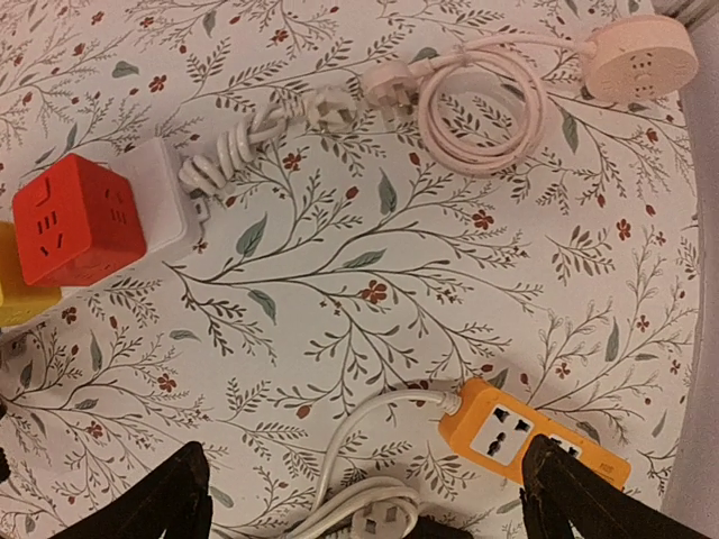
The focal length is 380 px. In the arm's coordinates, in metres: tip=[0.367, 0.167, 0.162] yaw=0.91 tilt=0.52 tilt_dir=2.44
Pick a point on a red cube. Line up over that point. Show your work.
Red cube: at (79, 227)
Where the gripper would land: (360, 367)
Error right in the image ~ -0.149 m
Error up in the image ~ 0.084 m
Image right, in the arm's axes = (cos(yaw), sin(yaw)) = (cos(0.91), sin(0.91)) = (0.614, 0.790)
Image up, in the arm's axes = (-sin(yaw), cos(yaw)) = (-0.790, 0.614)
Move = error right * image right + error up * image up = -0.149 * (0.614, 0.790) + 0.084 * (-0.790, 0.614) = (-0.158, -0.066) m
Goal = tip + move = (0.367, 0.167) + (-0.158, -0.066) = (0.209, 0.101) m
Distance to move = sqrt((-0.158)**2 + (-0.066)**2) = 0.171 m
Lined up to begin with (within 0.02 m)? 0.171 >= 0.02, so no
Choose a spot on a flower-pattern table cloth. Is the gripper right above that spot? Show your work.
Flower-pattern table cloth: at (357, 270)
Where the gripper would land: (360, 367)
Error right in the image ~ 0.000 m
Error up in the image ~ 0.065 m
Image right, in the arm's axes = (cos(yaw), sin(yaw)) = (cos(0.91), sin(0.91)) = (0.614, 0.790)
Image up, in the arm's axes = (-sin(yaw), cos(yaw)) = (-0.790, 0.614)
Move = error right * image right + error up * image up = 0.000 * (0.614, 0.790) + 0.065 * (-0.790, 0.614) = (-0.051, 0.040) m
Goal = tip + move = (0.367, 0.167) + (-0.051, 0.040) = (0.316, 0.207) m
Distance to move = sqrt((-0.051)**2 + 0.040**2) = 0.065 m
Lined up (within 0.02 m)? 0.065 >= 0.02, so no
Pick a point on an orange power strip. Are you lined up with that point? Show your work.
Orange power strip: at (492, 429)
Where the gripper would land: (360, 367)
Error right in the image ~ 0.082 m
Error up in the image ~ -0.040 m
Image right, in the arm's axes = (cos(yaw), sin(yaw)) = (cos(0.91), sin(0.91)) = (0.614, 0.790)
Image up, in the arm's axes = (-sin(yaw), cos(yaw)) = (-0.790, 0.614)
Move = error right * image right + error up * image up = 0.082 * (0.614, 0.790) + (-0.040) * (-0.790, 0.614) = (0.082, 0.040) m
Goal = tip + move = (0.367, 0.167) + (0.082, 0.040) = (0.449, 0.207) m
Distance to move = sqrt(0.082**2 + 0.040**2) = 0.091 m
Lined up (within 0.02 m)? 0.091 >= 0.02, so no
